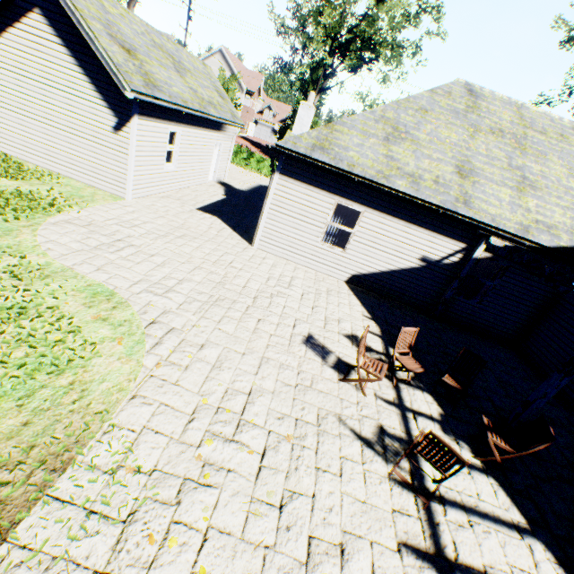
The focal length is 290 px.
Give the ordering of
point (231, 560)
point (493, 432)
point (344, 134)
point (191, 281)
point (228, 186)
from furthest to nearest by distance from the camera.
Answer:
point (228, 186) → point (344, 134) → point (191, 281) → point (493, 432) → point (231, 560)

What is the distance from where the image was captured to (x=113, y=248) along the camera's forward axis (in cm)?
720

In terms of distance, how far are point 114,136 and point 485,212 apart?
1212 cm

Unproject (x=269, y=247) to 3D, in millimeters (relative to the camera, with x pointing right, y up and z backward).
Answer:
(-625, 1426, -10258)

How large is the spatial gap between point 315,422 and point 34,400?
151 inches

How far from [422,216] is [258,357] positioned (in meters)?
6.96

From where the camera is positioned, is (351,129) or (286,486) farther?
(351,129)

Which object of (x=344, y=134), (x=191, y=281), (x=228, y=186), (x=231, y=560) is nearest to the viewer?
(x=231, y=560)

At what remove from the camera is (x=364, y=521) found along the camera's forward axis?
11.9 feet

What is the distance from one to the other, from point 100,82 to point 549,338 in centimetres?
1621

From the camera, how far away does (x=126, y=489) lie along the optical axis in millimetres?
3109

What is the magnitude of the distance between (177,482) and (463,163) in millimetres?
11374

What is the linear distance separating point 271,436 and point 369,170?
7802mm

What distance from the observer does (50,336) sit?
14.5ft

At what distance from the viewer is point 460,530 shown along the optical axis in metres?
3.91

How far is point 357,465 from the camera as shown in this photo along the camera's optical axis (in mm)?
4242

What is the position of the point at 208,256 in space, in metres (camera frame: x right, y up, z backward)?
(-2.35, 0.93, -8.59)

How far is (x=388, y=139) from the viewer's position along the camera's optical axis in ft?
30.9

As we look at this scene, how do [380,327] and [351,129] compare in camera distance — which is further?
[351,129]

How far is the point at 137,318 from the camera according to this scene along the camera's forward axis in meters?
5.38

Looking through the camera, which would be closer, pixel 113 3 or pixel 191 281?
pixel 191 281

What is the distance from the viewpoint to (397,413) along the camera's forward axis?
215 inches

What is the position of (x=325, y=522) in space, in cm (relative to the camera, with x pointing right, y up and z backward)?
(46, -284, -346)
